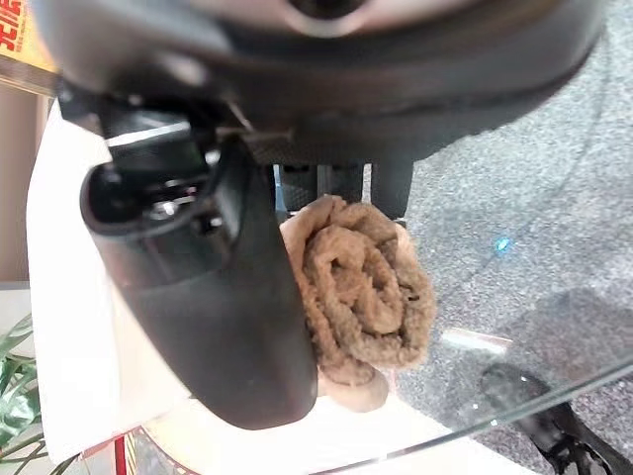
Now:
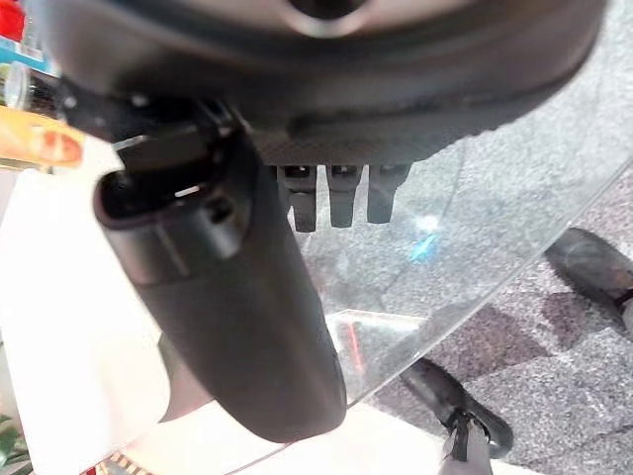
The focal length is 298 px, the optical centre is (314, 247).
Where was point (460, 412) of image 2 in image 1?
[571, 440]
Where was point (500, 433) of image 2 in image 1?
[621, 471]
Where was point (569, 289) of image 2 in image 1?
out of view
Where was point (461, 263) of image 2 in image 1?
[586, 244]
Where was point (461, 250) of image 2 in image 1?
[587, 227]
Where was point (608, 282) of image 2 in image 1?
out of view
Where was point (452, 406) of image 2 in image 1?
[559, 431]
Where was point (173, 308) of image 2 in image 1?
on the gripper
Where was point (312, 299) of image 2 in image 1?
moved
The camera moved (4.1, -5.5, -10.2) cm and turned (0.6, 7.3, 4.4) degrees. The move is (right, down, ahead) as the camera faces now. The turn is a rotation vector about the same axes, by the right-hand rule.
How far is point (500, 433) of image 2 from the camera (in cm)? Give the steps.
Same point in image 1: (621, 471)
Lens distortion: too large to triangulate
Depth ≈ 49.2 cm
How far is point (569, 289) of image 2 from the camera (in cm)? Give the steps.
Same point in image 1: out of view, so can't triangulate
Depth ≈ 47.5 cm
